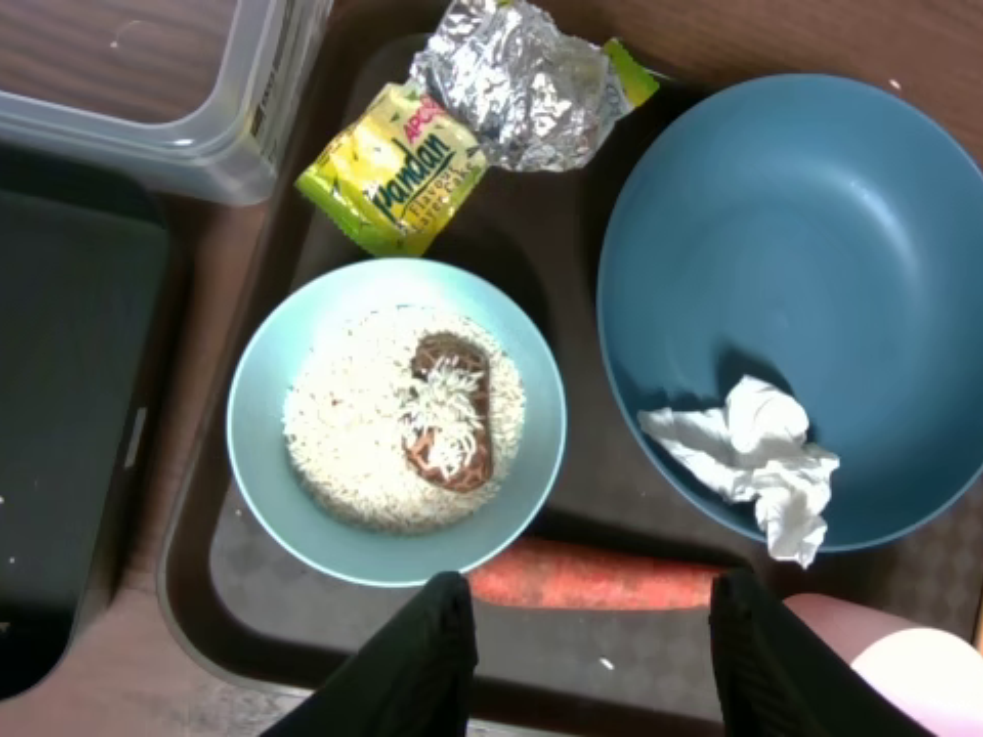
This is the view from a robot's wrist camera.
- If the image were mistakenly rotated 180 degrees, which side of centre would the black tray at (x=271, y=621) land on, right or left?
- right
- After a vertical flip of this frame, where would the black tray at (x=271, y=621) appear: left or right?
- left
